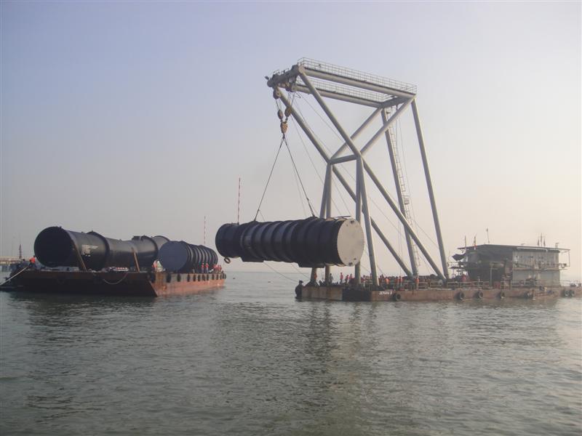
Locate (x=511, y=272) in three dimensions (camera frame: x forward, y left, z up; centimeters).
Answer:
(5828, -2496, -615)

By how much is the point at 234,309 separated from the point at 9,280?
2692 centimetres

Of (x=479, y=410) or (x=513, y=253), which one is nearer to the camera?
(x=479, y=410)

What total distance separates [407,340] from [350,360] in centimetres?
570

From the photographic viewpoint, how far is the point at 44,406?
12031 millimetres

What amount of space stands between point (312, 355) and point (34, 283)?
116 ft

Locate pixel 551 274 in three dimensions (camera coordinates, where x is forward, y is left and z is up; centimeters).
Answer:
(6306, -3192, -692)

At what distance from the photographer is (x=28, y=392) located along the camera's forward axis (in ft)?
43.3

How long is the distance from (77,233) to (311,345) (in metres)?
31.9

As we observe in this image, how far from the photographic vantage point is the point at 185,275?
5412cm

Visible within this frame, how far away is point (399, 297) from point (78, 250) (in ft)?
92.8

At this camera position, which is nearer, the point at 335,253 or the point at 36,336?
the point at 36,336

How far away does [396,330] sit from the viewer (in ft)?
85.5

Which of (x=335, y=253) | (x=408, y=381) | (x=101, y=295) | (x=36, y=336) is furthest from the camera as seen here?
(x=101, y=295)

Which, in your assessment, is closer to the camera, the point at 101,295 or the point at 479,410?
the point at 479,410

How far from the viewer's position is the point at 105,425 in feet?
35.4

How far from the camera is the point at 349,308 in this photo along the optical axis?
125 feet

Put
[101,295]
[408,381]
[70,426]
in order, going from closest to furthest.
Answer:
[70,426], [408,381], [101,295]

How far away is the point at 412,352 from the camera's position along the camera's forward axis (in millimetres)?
19938

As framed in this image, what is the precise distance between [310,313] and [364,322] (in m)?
5.84

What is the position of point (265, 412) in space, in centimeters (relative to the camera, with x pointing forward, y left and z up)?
(1192, 58, -452)

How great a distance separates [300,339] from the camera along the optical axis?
2283 cm

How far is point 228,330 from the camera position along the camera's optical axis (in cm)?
2508
